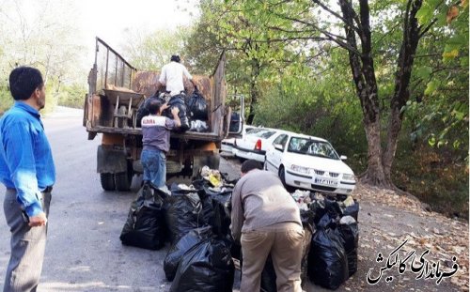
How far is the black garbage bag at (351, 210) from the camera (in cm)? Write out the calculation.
Endpoints: (355, 199), (355, 220)
True span ≈ 25.3 cm
Apparent span = 220 − 199 = 21 px
Focal length ≈ 400 px
Depth = focal length × true span / apparent span = 400 × 25.3 / 21 = 481.9 cm
